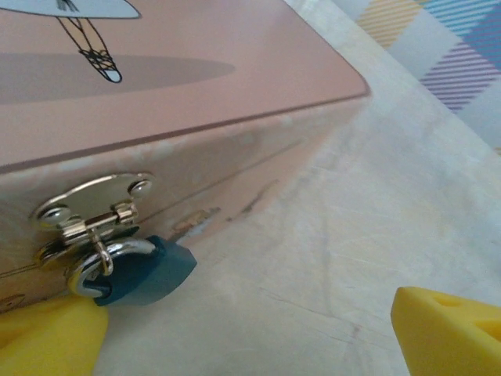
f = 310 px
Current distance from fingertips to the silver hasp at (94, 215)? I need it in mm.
Close to 54 millimeters.
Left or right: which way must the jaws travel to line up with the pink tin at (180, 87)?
Left, judging by the image.
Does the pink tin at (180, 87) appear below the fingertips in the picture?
No.
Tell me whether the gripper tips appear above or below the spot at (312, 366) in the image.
The gripper tips appear above the spot at (312, 366) in the image.
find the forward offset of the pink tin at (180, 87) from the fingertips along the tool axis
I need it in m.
0.006 meters forward.
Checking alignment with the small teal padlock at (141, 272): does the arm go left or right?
I'd say left.
